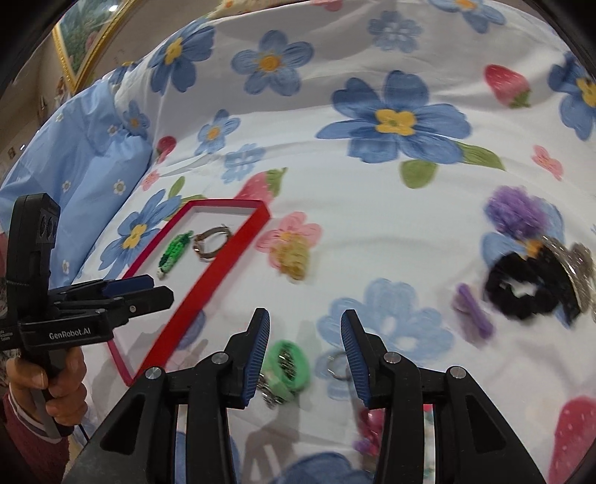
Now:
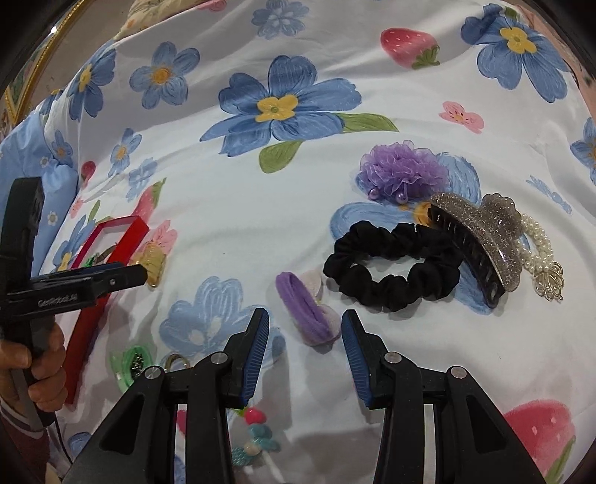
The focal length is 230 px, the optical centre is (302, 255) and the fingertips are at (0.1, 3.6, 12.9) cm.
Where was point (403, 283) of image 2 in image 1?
[535, 301]
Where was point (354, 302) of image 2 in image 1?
[499, 310]
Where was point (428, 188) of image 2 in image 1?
[536, 229]
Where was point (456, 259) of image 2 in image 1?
[558, 288]
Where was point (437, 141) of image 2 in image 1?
[534, 185]
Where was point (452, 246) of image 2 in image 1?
[557, 279]
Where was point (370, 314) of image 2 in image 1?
[508, 321]
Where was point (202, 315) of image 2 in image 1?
[373, 314]
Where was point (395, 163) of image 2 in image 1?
[520, 206]
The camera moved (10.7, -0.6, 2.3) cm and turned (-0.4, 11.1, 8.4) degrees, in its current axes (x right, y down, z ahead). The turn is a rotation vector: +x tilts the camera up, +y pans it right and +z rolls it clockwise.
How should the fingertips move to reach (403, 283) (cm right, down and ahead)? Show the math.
In image 1: (535, 301)
Lens distortion: too large to triangulate
Estimated depth: about 12.1 cm
Right of the camera: about 5.7 cm
Down from the camera: about 1.6 cm
Offset = (right, down, depth) - fingertips = (5.7, 1.6, 12.1) - (0.1, 3.6, 12.9) = (5.6, -2.0, -0.8) cm
Would the fingertips close on that exact spot? no
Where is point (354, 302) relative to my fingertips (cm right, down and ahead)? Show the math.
In image 1: (499, 310)
Lens distortion: too large to triangulate
Estimated depth: about 14.1 cm
Right of the camera: about 3.3 cm
Down from the camera: about 3.0 cm
Offset = (right, down, depth) - fingertips = (3.3, 3.0, 14.1) - (0.1, 3.6, 12.9) = (3.2, -0.6, 1.2) cm
Would the fingertips close on that exact spot? maybe
